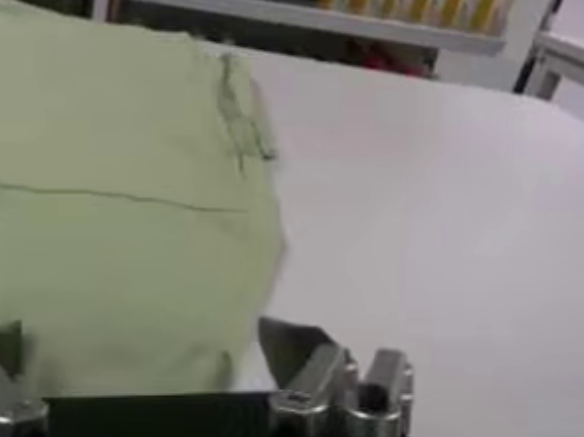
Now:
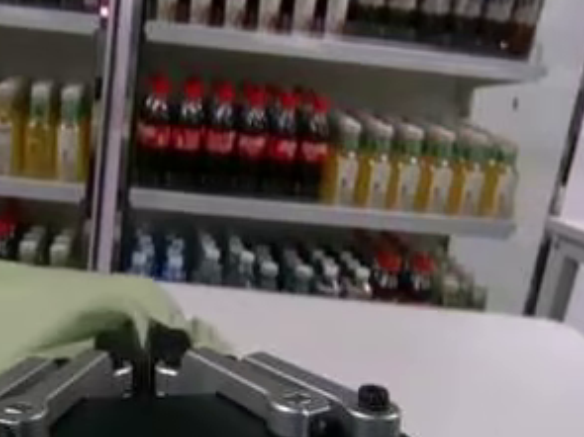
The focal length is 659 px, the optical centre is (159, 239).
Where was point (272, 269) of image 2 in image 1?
hidden
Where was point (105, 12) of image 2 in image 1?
out of view
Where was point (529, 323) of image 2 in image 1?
[513, 100]
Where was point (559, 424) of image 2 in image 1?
[532, 164]
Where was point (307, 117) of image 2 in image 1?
out of view
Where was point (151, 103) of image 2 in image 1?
out of view
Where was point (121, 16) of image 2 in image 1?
out of view
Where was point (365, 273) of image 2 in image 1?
hidden
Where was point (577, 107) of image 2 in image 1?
out of view
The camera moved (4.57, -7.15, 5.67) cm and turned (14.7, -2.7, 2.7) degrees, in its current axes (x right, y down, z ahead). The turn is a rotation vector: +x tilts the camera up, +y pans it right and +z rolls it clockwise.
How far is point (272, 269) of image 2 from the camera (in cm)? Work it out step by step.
Match in image 1: hidden, so can't triangulate
Estimated depth ≈ 150.4 cm
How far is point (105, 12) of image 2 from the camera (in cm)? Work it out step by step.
Match in image 1: out of view, so can't triangulate
Estimated depth ≈ 128.5 cm
